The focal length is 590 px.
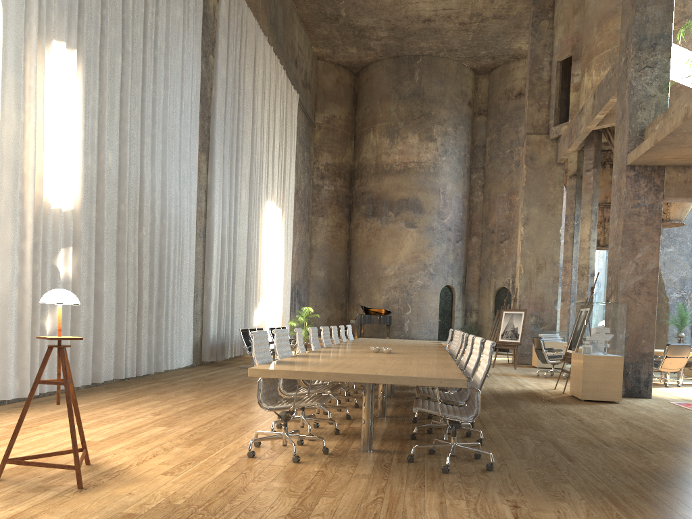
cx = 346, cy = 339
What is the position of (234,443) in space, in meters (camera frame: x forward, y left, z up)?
(5.30, 1.00, -0.93)

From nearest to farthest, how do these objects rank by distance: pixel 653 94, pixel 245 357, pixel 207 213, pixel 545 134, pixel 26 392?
pixel 26 392 < pixel 653 94 < pixel 207 213 < pixel 245 357 < pixel 545 134

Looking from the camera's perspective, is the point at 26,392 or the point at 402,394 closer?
the point at 26,392

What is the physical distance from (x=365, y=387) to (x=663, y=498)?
7.83 feet

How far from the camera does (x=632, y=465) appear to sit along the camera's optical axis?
5055mm

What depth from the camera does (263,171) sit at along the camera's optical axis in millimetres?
16435

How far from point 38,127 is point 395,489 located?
6.07 metres

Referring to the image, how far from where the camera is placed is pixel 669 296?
52.1 feet

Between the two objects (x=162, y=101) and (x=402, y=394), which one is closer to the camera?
(x=402, y=394)

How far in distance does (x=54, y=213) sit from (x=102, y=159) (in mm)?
1398

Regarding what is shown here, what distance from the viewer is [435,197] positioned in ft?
77.6

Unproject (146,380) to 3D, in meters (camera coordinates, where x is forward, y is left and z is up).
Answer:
(9.83, 3.29, -0.67)

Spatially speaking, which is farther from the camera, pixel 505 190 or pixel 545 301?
pixel 505 190

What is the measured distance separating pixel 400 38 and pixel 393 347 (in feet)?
57.8

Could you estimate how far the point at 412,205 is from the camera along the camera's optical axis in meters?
23.6

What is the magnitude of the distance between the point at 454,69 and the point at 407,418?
20.7 meters

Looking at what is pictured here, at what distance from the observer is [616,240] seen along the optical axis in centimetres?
1016

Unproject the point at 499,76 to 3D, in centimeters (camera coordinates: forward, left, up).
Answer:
(2412, -622, 1069)

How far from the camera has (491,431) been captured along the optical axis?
6.37 meters

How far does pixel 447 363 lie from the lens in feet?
18.4

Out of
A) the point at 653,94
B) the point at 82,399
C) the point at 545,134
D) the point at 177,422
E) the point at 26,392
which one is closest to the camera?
the point at 177,422

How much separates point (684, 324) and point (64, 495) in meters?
15.6

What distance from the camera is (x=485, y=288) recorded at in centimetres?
2469
